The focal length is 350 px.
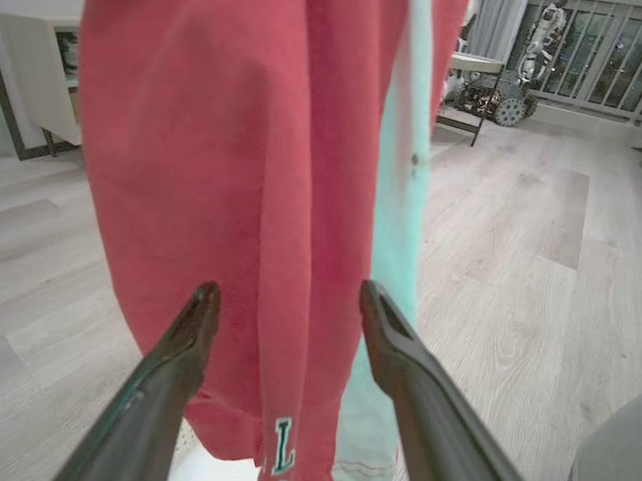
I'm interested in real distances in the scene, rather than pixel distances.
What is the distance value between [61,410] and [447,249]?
42.80 inches

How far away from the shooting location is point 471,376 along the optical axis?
76.1 cm

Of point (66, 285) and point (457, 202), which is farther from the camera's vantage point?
point (457, 202)

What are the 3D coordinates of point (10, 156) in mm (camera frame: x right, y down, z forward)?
(-1324, -359, 1353)

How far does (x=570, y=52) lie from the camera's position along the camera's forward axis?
3.238 metres

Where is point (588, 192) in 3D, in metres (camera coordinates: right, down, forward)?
(1.317, -0.238, 1.843)

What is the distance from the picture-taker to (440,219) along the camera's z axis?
1.352m

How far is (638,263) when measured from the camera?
1288 millimetres

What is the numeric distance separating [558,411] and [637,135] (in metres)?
3.227

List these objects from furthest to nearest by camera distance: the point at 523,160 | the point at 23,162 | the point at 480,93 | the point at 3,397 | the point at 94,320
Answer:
1. the point at 480,93
2. the point at 523,160
3. the point at 23,162
4. the point at 94,320
5. the point at 3,397

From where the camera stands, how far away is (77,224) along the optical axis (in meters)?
1.003

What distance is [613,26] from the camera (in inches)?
118.69

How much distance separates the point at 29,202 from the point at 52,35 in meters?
0.551

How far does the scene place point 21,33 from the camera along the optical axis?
42.19 inches

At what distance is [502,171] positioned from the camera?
76.52 inches

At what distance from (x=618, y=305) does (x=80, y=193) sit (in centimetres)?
172.2

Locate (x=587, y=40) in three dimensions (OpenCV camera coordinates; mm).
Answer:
(2285, -1723, 3138)

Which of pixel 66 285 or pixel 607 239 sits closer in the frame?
pixel 66 285

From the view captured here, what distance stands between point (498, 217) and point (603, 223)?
0.484m

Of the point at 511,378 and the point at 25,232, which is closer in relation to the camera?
the point at 511,378

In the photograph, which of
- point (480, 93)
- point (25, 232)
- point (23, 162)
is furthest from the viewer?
point (480, 93)

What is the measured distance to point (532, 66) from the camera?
9.276 ft

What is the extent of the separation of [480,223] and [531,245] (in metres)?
0.178
